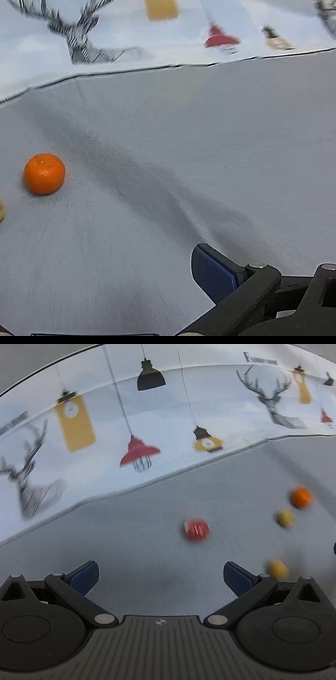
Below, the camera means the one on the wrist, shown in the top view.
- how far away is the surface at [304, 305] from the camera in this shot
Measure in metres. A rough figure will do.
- 0.07m
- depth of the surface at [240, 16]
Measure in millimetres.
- 575mm
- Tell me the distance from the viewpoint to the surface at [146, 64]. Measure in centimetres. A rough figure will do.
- 45cm
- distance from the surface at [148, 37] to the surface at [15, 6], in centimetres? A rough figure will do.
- 21cm
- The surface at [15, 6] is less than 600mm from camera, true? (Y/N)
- Y
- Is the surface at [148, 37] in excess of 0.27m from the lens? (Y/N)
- Y
